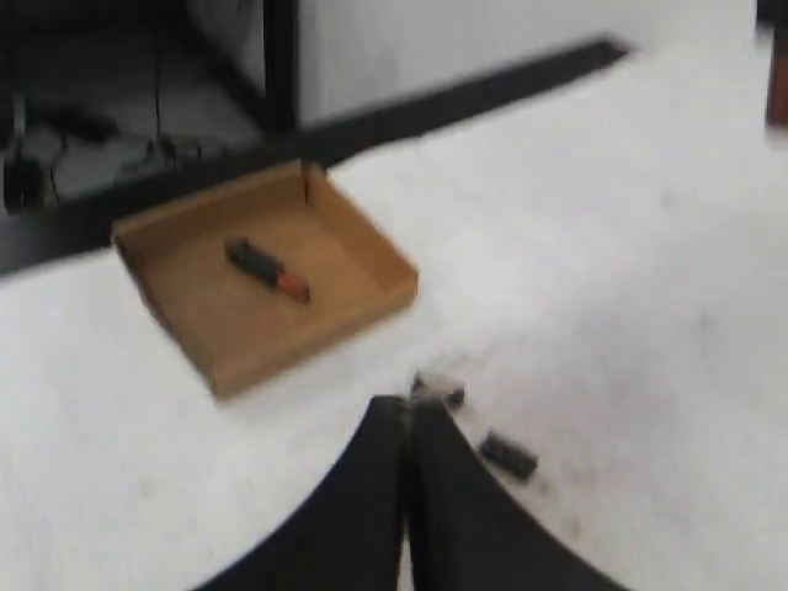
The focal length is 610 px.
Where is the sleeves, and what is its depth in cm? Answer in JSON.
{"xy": [509, 457], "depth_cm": 36.9}
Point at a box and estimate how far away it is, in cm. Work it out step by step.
Pixel: (321, 339)
Edges: (157, 318), (362, 213)
Apparent span = √((362 − 157)² + (318 − 213)²) = 230 px
Physical span ≈ 16.2 cm
Depth = focal length × physical span / apparent span = 610 × 16.2 / 230 = 43.0 cm
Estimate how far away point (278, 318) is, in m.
0.433
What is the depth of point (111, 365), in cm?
39.6
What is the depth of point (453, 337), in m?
0.439
